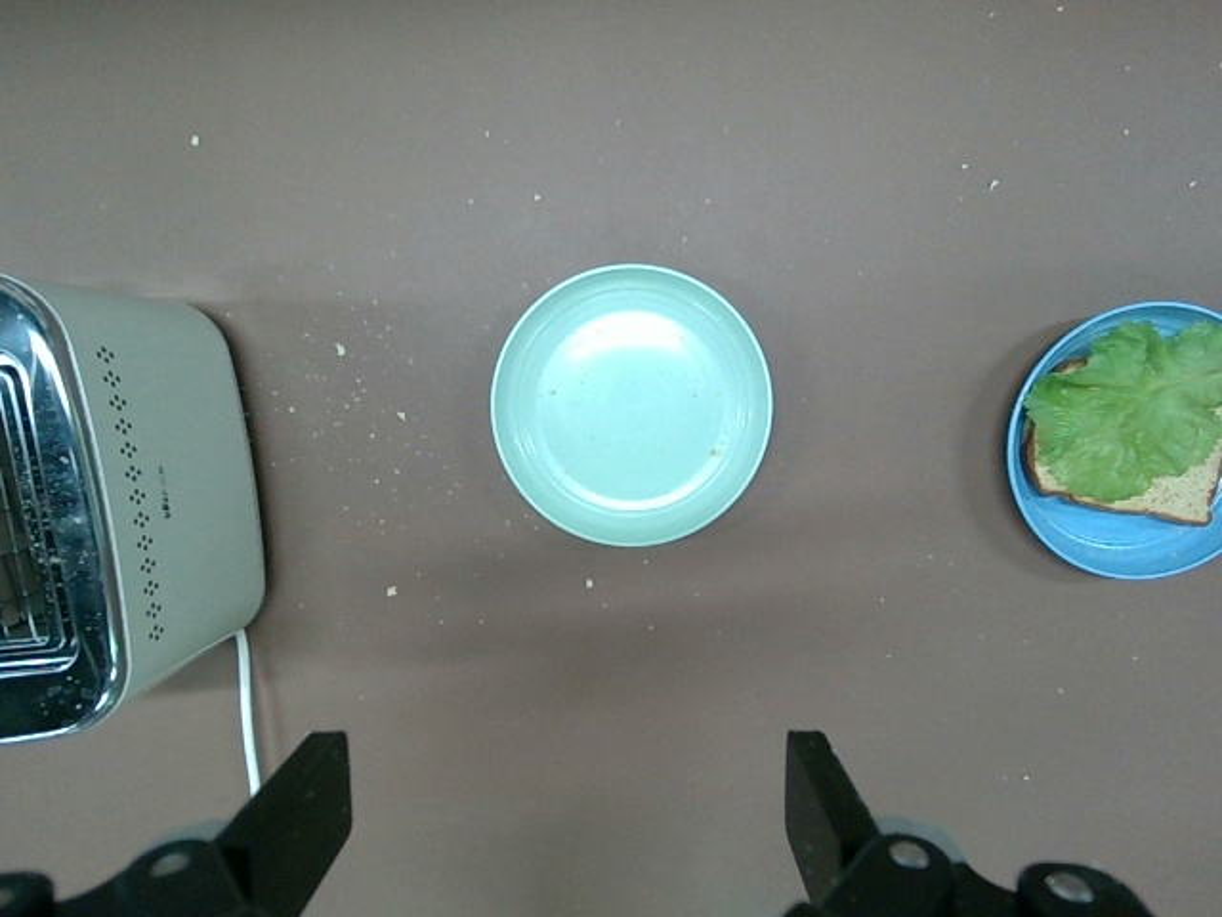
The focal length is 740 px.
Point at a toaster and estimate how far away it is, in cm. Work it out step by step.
Location: (128, 526)
Edge pixels: (131, 298), (131, 696)
Size in the image = 696 - 298 = 398 px
Actual size: about 23.0 cm
Distance = focal length * actual size / size in the image = 740 * 23.0 / 398 = 42.8 cm
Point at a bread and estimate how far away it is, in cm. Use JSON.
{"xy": [1177, 497], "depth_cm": 52.1}
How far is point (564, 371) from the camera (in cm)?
53.0
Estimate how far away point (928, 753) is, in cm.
57.1
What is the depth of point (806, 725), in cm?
56.9
